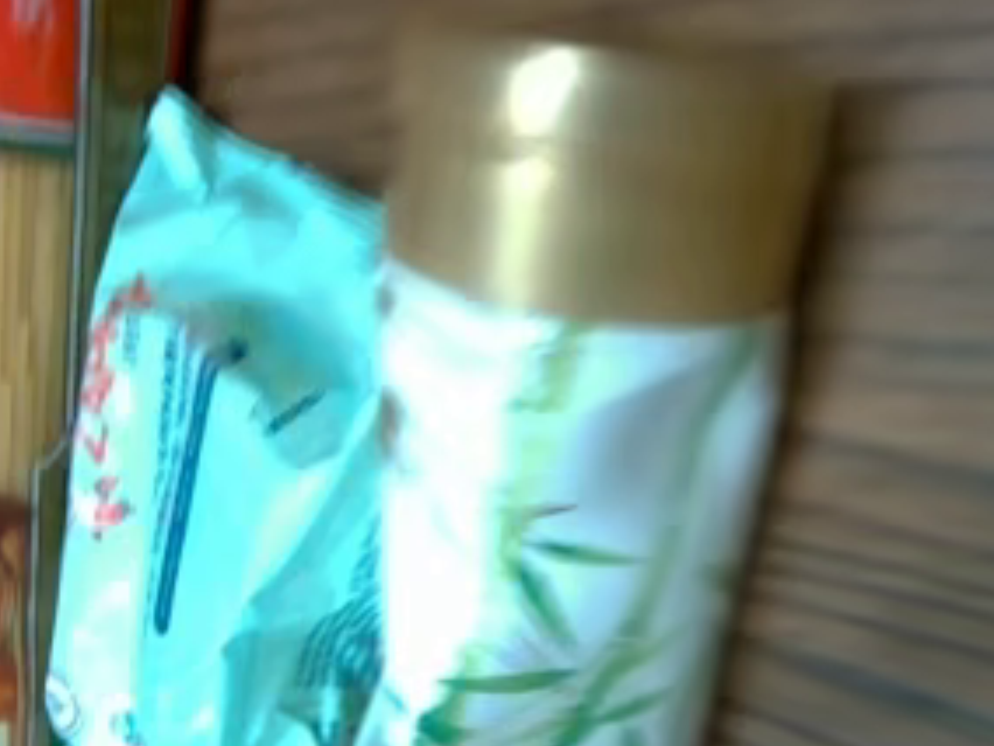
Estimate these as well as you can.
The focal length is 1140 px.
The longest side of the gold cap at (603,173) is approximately 45 mm.
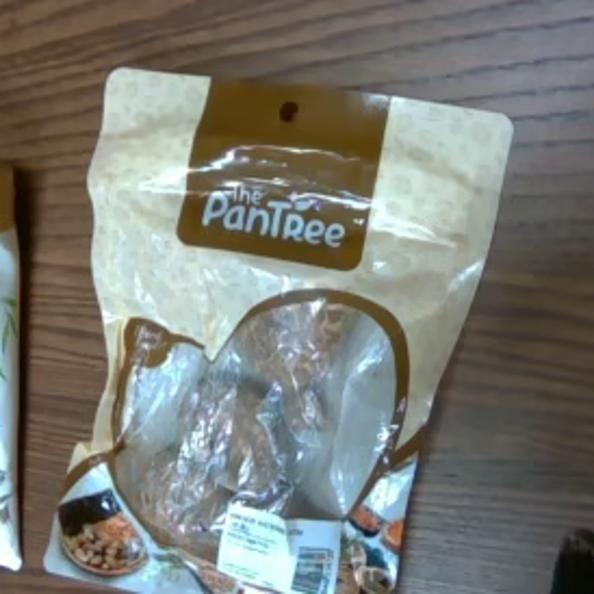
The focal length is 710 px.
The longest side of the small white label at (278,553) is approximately 48 mm.
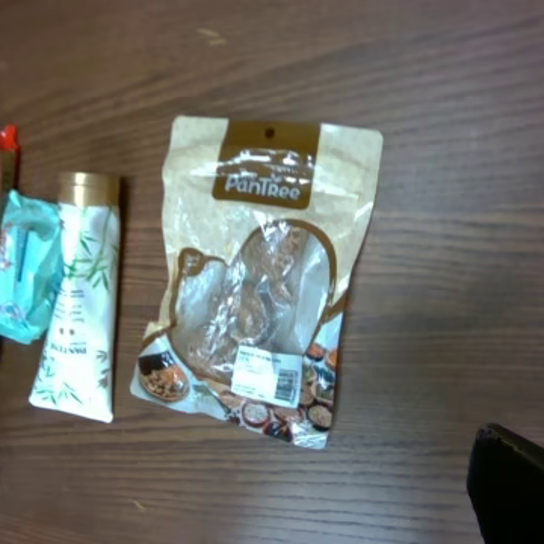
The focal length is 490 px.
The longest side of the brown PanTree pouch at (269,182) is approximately 223 mm.
